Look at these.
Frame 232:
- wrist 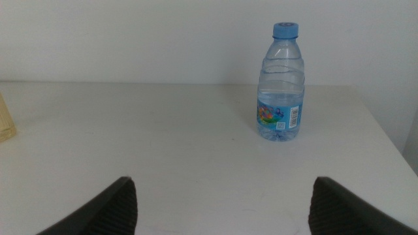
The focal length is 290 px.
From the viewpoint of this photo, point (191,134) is 47.5 centimetres away.
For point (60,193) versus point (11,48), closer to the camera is point (60,193).
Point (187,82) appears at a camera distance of 66.5 centimetres.
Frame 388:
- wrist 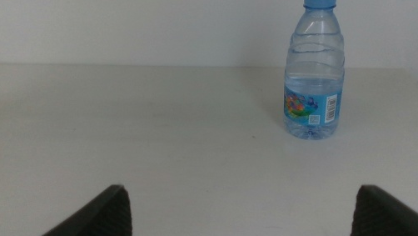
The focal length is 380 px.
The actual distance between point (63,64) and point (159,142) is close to 33.3 centimetres.
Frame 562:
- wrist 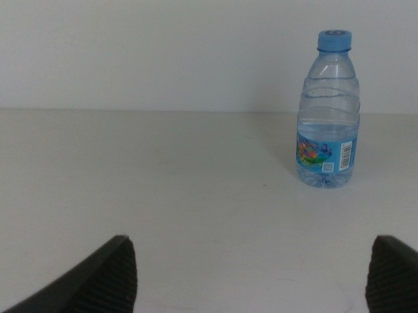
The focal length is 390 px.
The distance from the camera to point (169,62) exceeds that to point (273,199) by 20.5 centimetres.
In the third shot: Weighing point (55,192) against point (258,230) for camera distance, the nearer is point (258,230).
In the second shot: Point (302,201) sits 35.6 centimetres from the camera.
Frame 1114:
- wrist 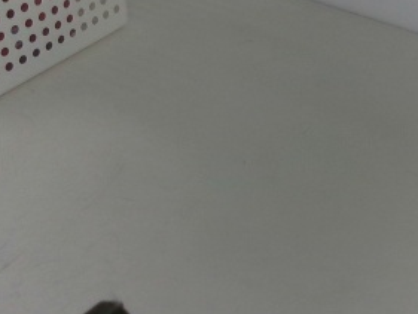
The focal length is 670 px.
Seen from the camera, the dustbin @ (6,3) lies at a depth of 63.5 centimetres.
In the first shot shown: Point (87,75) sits 68.6 centimetres from the camera.
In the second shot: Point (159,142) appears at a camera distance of 45.6 centimetres.
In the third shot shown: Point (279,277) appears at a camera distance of 32.9 centimetres.
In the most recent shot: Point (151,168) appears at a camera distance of 57.3 centimetres.
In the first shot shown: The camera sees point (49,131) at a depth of 49.1 centimetres.
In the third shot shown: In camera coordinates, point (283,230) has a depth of 38.4 centimetres.
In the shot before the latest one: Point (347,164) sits 42.1 centimetres from the camera.
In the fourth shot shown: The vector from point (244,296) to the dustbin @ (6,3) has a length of 35.4 centimetres.
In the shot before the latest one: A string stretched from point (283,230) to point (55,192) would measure 26.4 centimetres.
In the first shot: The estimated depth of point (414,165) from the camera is 64.1 centimetres.
